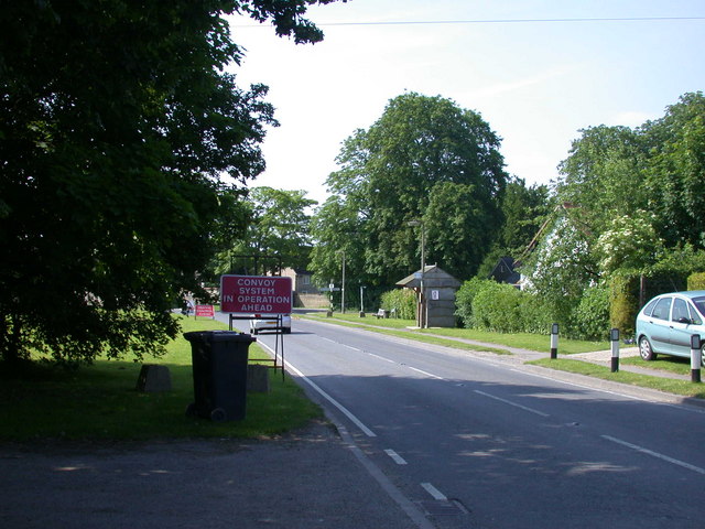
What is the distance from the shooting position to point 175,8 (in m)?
7.82

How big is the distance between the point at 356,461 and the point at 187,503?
2401 millimetres

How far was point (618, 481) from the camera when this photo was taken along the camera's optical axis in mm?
7344

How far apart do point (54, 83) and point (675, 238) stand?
26.9 m

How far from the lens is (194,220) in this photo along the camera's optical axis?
28.8 feet

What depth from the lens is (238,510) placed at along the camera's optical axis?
614cm

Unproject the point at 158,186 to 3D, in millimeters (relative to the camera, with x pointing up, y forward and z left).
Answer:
(887, 8422, 2220)

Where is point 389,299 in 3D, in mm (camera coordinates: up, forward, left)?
(-2910, 61844, -3095)

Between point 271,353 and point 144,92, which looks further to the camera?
point 271,353

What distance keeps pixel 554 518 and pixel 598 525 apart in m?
0.35

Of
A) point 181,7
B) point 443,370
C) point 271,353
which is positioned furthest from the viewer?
point 271,353

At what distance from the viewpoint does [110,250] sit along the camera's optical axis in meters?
9.69

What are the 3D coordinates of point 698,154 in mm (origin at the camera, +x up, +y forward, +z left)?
(4255, 28625, -13448)

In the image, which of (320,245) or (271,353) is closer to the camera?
(271,353)

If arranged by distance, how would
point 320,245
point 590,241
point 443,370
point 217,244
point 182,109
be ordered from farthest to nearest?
1. point 320,245
2. point 590,241
3. point 443,370
4. point 217,244
5. point 182,109

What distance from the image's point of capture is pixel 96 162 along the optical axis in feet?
28.8

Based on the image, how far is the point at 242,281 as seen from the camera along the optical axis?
631 inches

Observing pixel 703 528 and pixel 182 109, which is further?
pixel 182 109

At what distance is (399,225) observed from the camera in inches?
2430

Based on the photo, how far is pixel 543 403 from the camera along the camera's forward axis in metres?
13.3

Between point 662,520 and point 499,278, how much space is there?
68181 mm

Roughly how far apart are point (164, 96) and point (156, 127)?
2.06 m

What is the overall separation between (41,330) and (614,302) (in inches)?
758
